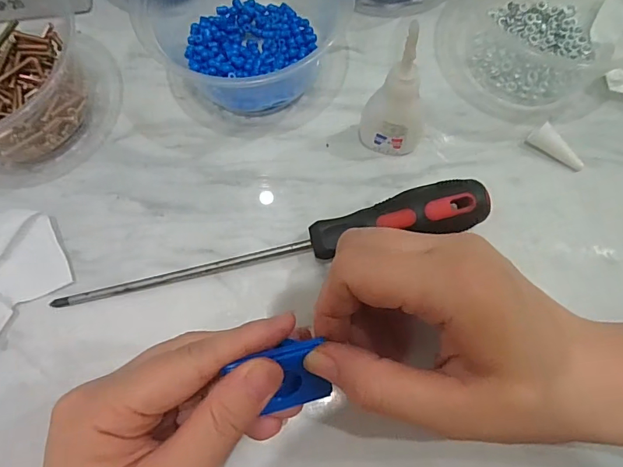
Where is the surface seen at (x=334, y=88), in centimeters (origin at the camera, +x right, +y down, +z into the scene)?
(1.5, -9.4, 27.9)

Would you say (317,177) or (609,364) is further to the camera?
(317,177)

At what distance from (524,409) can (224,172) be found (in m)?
0.197

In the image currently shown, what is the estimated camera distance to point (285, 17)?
28.0 centimetres

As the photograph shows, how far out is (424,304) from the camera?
15.7cm

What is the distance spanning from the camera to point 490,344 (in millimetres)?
152

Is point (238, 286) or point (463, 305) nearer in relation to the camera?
point (463, 305)

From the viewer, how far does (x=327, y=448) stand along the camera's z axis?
217 millimetres

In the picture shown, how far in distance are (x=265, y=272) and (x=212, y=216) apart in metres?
0.047

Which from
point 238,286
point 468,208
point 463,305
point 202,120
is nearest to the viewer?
point 463,305

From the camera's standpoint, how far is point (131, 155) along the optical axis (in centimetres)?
26.8

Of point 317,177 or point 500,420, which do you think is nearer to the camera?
point 500,420

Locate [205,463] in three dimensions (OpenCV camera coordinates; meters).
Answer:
(-0.038, 0.083, 0.155)

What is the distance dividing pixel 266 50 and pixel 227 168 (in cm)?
8.2

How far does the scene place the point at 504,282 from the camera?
16.0 centimetres

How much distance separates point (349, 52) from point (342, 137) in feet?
0.210

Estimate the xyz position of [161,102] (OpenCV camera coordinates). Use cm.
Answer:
(-9.7, -8.5, 27.9)

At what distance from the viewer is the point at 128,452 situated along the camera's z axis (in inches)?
6.21

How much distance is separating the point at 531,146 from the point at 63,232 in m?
0.282

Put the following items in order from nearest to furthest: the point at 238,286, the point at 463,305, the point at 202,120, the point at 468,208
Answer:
the point at 463,305
the point at 468,208
the point at 238,286
the point at 202,120

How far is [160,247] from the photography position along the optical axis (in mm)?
249

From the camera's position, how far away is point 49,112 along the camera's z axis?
249mm

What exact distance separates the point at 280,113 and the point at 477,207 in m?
0.133
